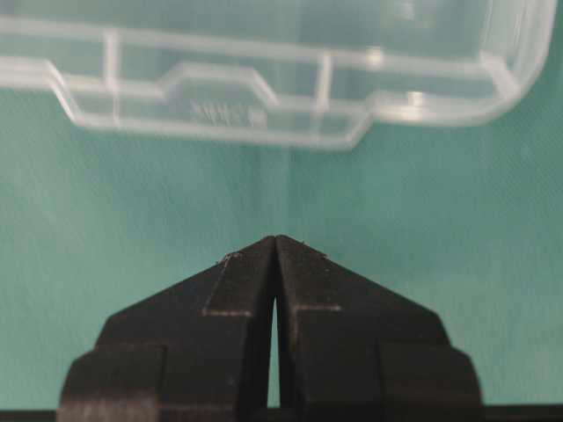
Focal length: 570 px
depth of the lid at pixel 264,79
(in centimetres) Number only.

18.1

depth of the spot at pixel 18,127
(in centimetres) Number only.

17.8

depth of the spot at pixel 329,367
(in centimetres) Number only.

7.5

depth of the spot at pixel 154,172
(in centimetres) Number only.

18.6

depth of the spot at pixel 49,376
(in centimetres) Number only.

19.8

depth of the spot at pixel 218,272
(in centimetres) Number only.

11.2

